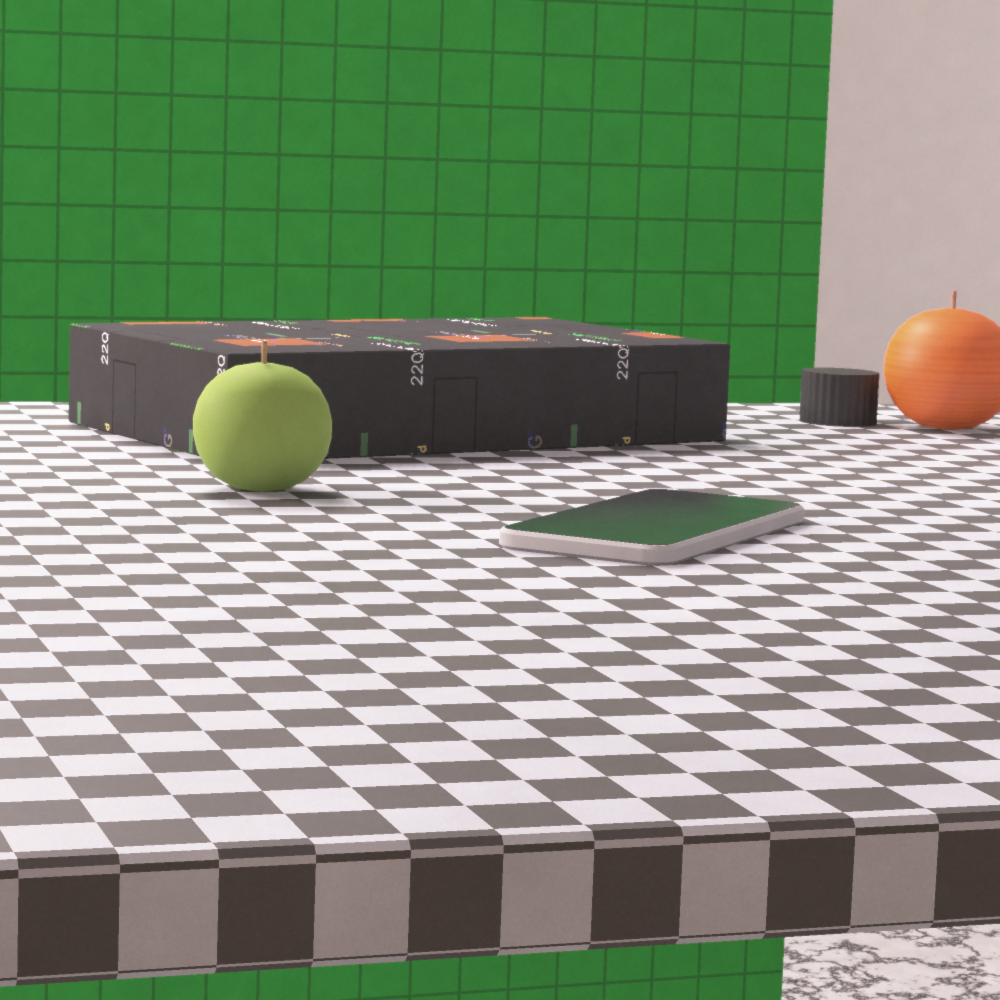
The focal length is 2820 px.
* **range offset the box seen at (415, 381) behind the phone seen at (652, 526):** 0.26 metres
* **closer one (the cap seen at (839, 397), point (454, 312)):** the cap seen at (839, 397)
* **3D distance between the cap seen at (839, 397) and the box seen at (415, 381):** 0.31 metres
